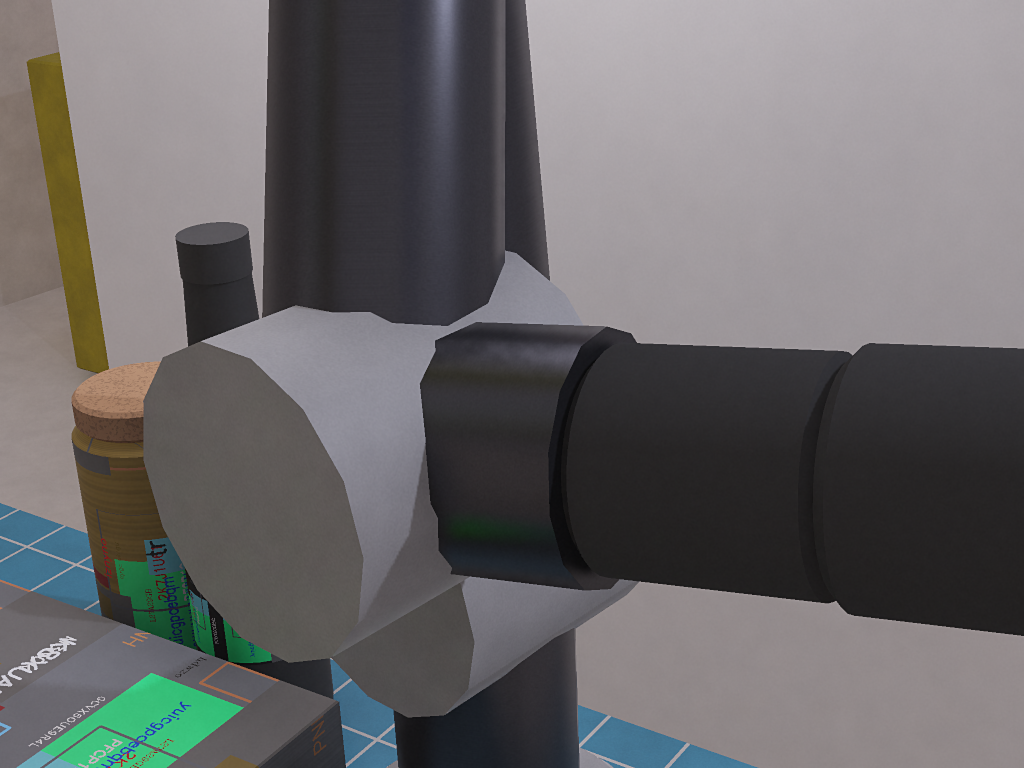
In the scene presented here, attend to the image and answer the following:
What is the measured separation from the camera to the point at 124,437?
702 millimetres

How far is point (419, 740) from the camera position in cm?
56.2

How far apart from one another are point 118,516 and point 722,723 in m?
0.426

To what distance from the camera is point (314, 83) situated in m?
0.424

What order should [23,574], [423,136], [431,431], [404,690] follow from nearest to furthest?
[431,431]
[423,136]
[404,690]
[23,574]

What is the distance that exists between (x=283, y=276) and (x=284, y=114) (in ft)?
0.148

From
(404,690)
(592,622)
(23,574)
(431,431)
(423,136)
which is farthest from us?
(592,622)

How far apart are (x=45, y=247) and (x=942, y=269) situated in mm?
2981

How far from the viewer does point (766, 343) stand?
85.6cm

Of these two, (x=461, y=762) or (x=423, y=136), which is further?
(x=461, y=762)

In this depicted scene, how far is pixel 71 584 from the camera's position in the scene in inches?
33.51

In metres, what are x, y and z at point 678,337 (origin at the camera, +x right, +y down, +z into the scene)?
(0.094, -0.026, 0.887)

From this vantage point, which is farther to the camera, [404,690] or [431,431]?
[404,690]

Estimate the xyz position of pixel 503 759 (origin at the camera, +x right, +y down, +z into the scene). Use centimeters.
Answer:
(-0.3, 13.2, 55.5)

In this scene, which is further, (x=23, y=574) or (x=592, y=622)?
(x=592, y=622)

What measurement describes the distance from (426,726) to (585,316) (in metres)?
0.402

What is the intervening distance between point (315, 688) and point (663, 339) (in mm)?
295

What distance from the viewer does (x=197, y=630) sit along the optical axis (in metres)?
0.709

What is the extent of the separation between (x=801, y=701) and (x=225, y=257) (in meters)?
0.472

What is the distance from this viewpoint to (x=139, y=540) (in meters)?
0.719

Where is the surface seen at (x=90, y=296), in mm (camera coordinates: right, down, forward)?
(-797, -165, 2985)

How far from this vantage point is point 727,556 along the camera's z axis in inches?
14.43

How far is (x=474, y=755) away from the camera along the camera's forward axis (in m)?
0.553
